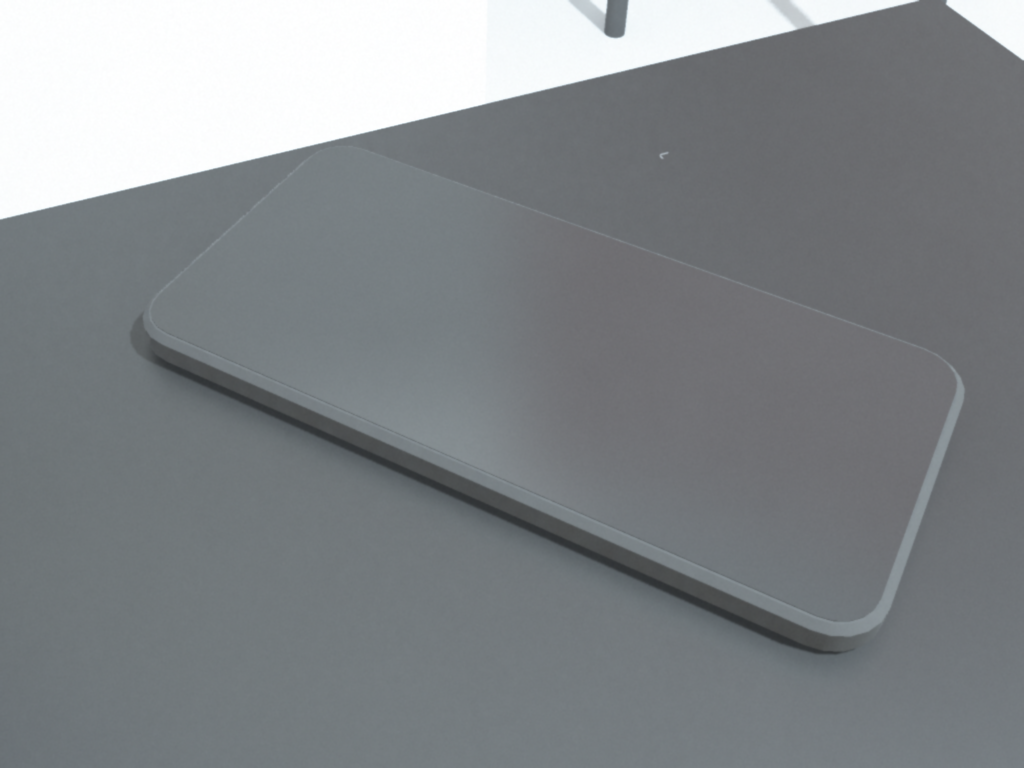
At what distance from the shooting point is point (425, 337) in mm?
244

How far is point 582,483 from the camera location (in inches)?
8.61

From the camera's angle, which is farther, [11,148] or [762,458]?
[11,148]

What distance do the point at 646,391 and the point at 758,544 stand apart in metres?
0.041

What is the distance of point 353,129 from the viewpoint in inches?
29.28

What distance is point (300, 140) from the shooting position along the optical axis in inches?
28.82

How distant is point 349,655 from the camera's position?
0.662ft

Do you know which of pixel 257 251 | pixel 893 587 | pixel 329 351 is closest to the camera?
pixel 893 587

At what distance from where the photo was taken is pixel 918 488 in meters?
0.221

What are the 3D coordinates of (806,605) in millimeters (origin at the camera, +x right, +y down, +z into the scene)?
(51, 38, 202)

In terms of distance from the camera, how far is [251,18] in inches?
26.04

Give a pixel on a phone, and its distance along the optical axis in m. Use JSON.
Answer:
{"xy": [579, 386], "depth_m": 0.236}

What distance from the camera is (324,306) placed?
249 mm

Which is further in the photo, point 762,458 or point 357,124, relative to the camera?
point 357,124

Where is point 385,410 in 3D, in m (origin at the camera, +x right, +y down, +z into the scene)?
(-0.025, 0.005, 0.229)

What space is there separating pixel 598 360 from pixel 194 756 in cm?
10.8

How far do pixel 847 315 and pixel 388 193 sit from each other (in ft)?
0.359
